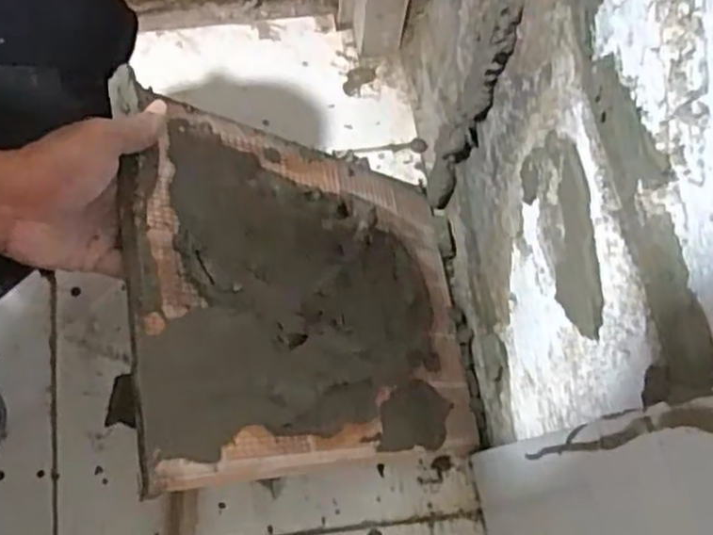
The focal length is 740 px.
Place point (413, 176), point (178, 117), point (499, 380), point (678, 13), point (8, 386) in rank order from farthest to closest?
1. point (413, 176)
2. point (8, 386)
3. point (499, 380)
4. point (178, 117)
5. point (678, 13)

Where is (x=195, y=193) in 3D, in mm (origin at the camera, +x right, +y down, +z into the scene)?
(-103, -47, 470)

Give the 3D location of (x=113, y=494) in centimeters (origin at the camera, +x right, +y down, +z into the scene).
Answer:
(-21.1, 19.7, 63.1)

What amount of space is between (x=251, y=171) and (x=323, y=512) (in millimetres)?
306

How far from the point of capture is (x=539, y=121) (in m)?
0.434

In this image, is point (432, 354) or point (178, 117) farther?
point (432, 354)

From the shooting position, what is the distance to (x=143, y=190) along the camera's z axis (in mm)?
431

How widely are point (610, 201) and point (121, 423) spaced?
18.66 inches

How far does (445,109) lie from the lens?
2.257ft

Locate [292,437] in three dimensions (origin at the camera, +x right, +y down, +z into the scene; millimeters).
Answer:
(-41, 109, 474)

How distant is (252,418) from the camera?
451 mm

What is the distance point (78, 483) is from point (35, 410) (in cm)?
7.7

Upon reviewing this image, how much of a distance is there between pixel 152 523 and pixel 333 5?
21.73 inches

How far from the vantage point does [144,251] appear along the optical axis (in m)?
0.424

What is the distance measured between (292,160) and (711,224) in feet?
1.137

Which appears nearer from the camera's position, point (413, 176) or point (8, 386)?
point (8, 386)

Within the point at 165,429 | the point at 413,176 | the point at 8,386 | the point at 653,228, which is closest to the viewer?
the point at 653,228

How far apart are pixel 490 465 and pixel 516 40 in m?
0.363

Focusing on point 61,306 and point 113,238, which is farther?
point 61,306

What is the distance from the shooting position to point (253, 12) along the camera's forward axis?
2.588 feet

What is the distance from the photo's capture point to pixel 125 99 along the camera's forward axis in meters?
0.445

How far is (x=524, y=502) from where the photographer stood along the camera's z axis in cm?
63.8

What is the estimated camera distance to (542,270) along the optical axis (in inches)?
18.09
